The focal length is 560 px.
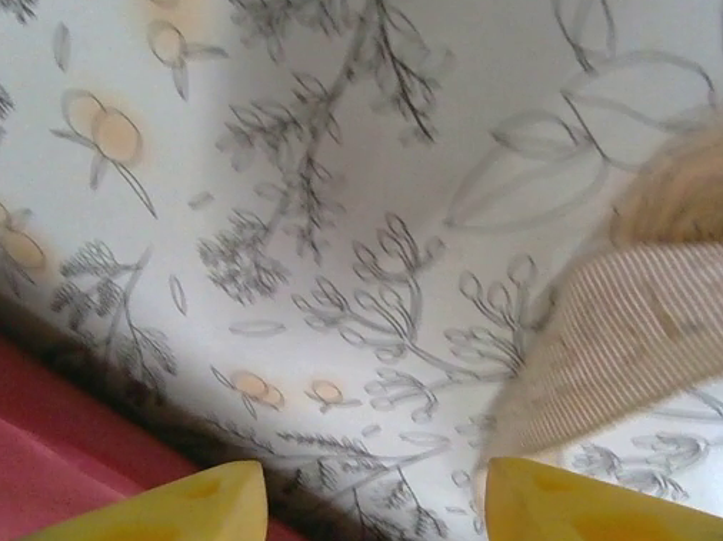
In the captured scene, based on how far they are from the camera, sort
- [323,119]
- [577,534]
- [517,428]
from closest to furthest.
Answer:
[577,534] < [323,119] < [517,428]

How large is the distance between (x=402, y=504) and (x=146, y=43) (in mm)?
130

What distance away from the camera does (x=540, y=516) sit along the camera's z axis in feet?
0.228

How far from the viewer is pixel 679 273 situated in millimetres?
85

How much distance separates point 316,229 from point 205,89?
1.16 inches

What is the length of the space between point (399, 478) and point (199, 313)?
6.8 cm

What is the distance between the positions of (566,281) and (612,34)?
0.040m

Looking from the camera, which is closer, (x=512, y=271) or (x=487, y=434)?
(x=512, y=271)

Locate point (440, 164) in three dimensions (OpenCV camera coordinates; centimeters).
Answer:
(1.2, -1.6, 8.6)

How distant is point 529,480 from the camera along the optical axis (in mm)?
80

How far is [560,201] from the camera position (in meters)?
0.084

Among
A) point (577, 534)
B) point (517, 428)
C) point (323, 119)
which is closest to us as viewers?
point (577, 534)

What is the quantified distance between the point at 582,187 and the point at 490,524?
0.057 m

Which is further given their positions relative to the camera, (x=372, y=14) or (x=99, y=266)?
(x=99, y=266)

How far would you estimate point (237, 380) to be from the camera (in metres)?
0.138

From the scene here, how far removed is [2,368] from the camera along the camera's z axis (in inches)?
4.88

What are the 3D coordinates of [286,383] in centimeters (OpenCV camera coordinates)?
(-1.8, 2.7, 13.3)

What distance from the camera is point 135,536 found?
0.234ft

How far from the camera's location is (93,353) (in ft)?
0.484

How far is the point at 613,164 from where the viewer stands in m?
0.078

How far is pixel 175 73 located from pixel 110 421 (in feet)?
0.286

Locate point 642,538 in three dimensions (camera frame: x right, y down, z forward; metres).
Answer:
(0.036, 0.034, 0.070)

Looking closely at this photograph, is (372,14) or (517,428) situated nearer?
(372,14)
